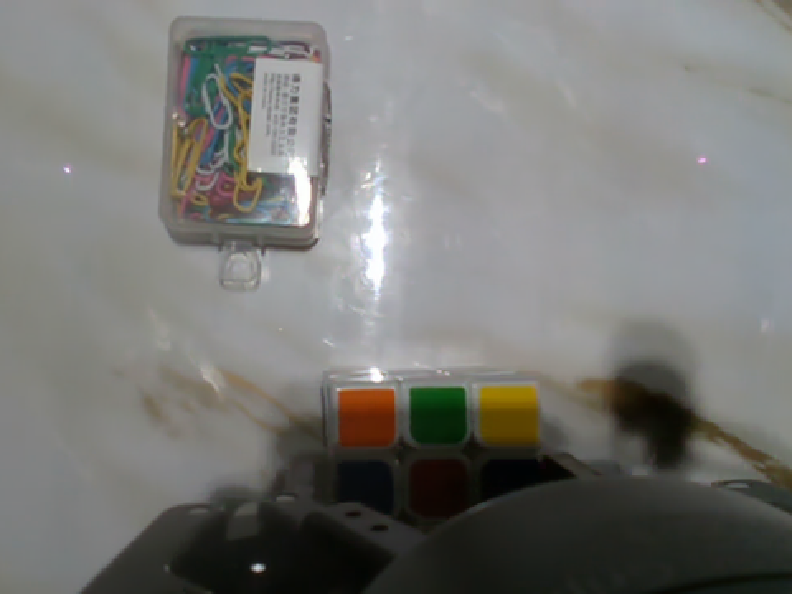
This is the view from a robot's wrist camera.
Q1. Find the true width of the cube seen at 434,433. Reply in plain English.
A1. 1.3 cm or so.

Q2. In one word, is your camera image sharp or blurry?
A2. Blurry

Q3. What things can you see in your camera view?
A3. I can see a clear box of colourful paper clips, a puzzle cube, a white marbled surface and parts of my dark gripper.

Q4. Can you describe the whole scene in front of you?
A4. I'm looking down at a glossy white surface with brownish, marble-like veins. A clear plastic box of colourful paper clips lies toward the upper left, and a puzzle cube with coloured squares sits near my dark gripper at the bottom. Light reflects off the surface, and there are some soft shadows near the cube.

